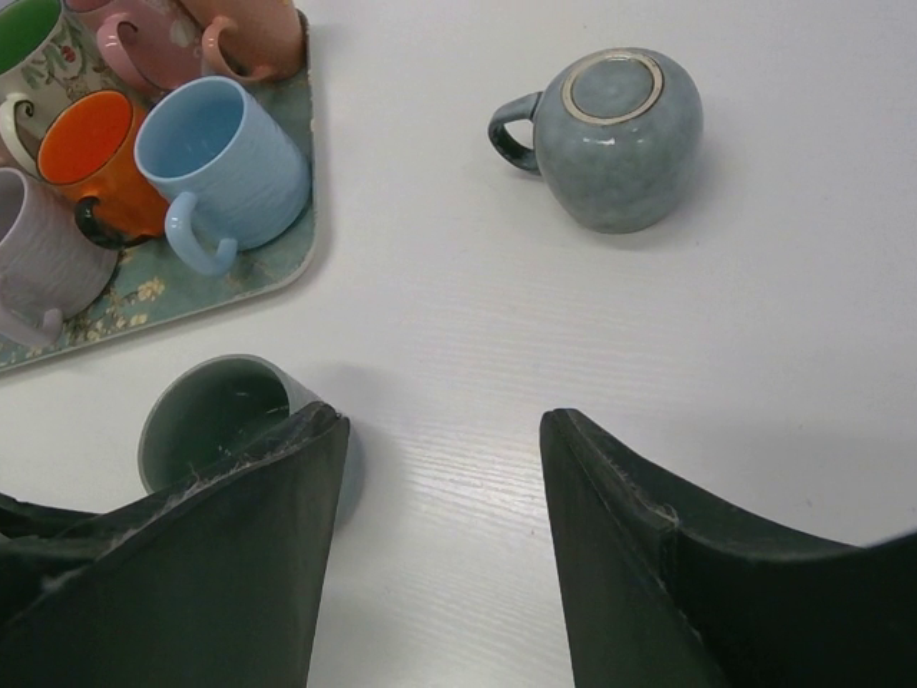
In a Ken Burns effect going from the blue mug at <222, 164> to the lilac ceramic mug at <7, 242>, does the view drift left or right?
left
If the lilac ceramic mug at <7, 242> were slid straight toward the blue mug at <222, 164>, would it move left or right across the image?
right
